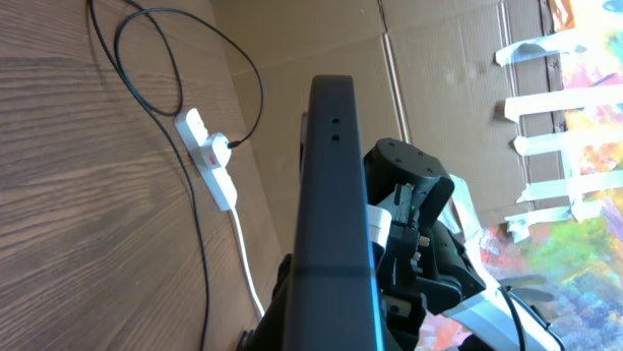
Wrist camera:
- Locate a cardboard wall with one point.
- (431, 52)
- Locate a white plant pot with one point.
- I can't answer that: there isn't a white plant pot in the photo.
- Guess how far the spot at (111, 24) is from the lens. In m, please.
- Approximately 0.446 meters.
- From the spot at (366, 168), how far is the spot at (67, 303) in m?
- Somewhere around 0.290 meters.
